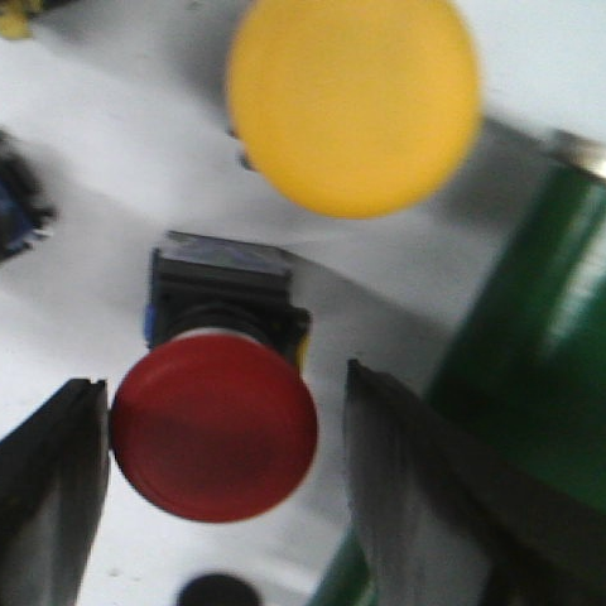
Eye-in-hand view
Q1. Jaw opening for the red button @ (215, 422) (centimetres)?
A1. I'd say 3.8 centimetres.

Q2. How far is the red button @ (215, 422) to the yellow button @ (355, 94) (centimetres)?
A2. Looks like 6.1 centimetres.

